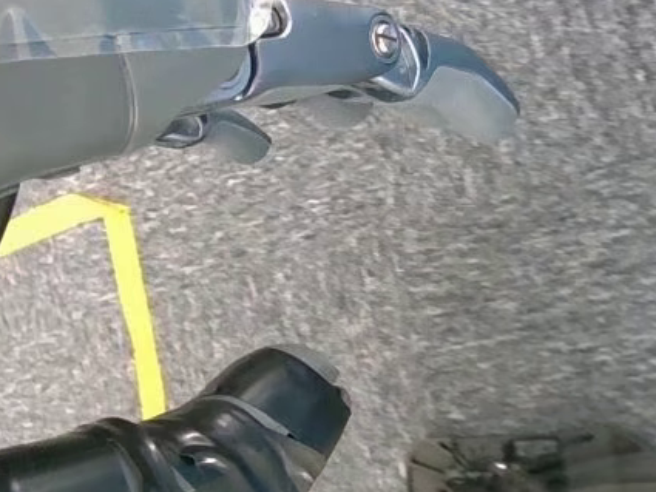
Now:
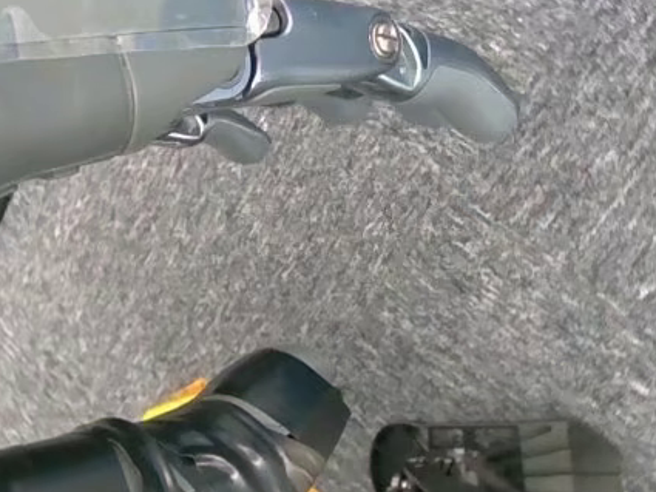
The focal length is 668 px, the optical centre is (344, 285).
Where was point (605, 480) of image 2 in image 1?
[651, 488]
